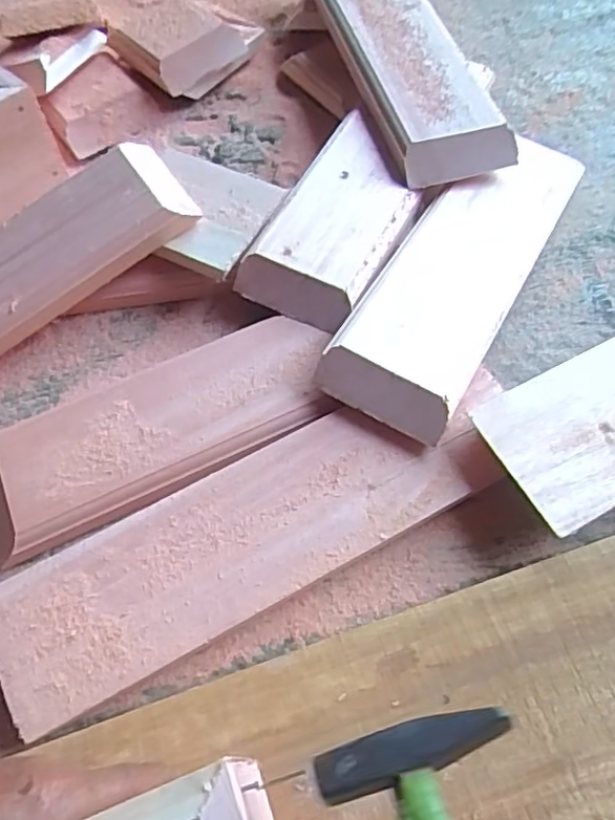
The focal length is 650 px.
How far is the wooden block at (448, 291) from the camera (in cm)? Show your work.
Edge pixels: (527, 139), (372, 418)
Physical size: about 28.2 cm
Size in pixels = sqrt((527 - 372)^2 + (418 - 139)^2) = 319 px
Distance = focal length * physical size / size in pixels = 650 * 28.2 / 319 = 57.5 cm
